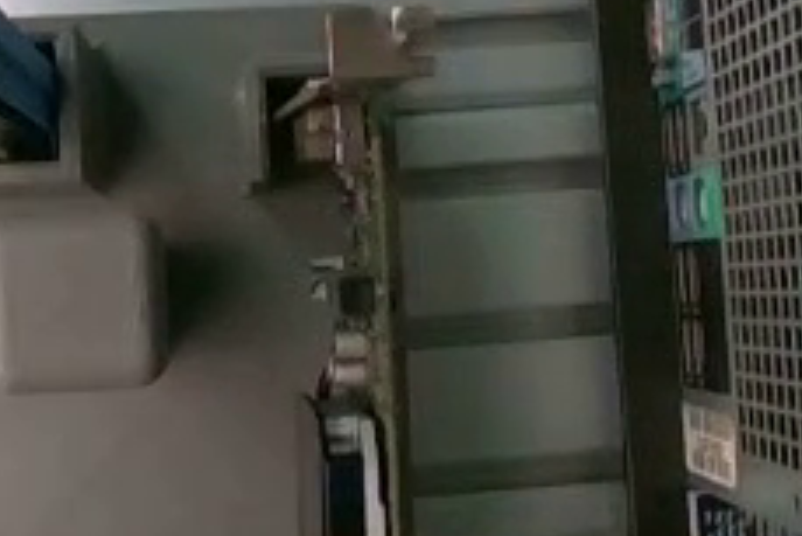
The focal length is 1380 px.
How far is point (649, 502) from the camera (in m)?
0.357
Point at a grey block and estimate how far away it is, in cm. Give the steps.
Position in the image: (71, 282)
Edges: (71, 215), (71, 390)
Span in pixels = 390 - 215 = 175 px
Actual span: about 2.8 cm
Depth = focal length * actual span / span in pixels = 1380 * 2.8 / 175 = 22.1 cm
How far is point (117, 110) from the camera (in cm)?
36.2
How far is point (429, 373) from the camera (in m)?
0.372
